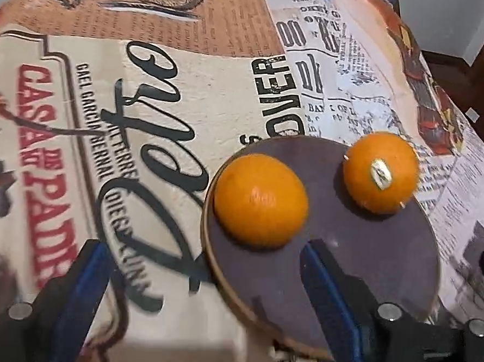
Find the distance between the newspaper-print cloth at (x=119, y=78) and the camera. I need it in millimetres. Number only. 326
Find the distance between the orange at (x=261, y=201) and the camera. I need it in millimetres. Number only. 197
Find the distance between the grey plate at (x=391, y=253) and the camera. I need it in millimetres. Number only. 233
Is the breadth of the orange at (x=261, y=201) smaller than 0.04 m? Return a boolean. False
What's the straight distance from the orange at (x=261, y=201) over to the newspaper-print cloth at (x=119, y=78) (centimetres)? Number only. 20.7
